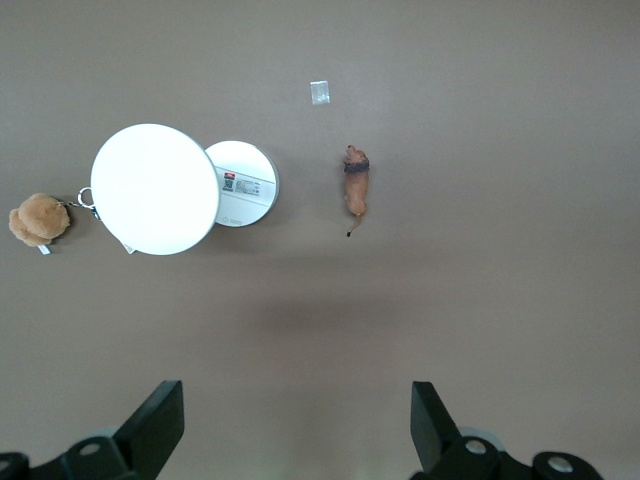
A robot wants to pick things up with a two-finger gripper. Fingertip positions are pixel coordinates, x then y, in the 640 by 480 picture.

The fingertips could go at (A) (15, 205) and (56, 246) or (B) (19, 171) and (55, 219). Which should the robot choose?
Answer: A

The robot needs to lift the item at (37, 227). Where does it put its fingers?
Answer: [[22, 198], [65, 242]]

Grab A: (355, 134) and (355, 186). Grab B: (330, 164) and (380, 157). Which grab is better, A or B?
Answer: B

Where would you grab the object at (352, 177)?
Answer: [[329, 182], [383, 174]]

